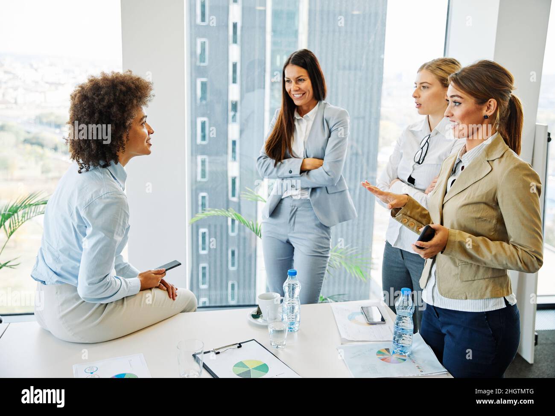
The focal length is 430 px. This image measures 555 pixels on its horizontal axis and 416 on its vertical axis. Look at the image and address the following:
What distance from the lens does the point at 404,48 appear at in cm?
349

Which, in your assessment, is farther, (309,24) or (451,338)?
(309,24)

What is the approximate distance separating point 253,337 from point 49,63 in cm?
267

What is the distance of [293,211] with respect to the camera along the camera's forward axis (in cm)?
258

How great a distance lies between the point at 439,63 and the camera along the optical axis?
7.59ft

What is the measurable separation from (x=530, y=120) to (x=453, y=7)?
1.12 metres

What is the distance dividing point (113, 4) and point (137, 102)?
63.8 inches

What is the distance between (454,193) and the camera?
5.40 ft

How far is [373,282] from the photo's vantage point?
151 inches

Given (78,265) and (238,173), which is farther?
(238,173)

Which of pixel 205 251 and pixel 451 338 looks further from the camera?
pixel 205 251

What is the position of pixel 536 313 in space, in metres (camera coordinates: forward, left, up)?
(3.21, -1.92, -0.78)

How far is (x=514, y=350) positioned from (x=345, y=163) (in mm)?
2301

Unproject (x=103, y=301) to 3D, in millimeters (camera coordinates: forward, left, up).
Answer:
(1637, 657, -352)

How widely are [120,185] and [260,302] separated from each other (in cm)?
77

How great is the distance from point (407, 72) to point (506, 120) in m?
2.08

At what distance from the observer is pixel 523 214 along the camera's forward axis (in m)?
1.45

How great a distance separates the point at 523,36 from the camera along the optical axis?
310 centimetres

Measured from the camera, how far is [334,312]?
6.06ft

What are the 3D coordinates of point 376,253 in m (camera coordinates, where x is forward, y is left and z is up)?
(3.76, -0.86, -0.40)

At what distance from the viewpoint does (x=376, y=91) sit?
3.49 m
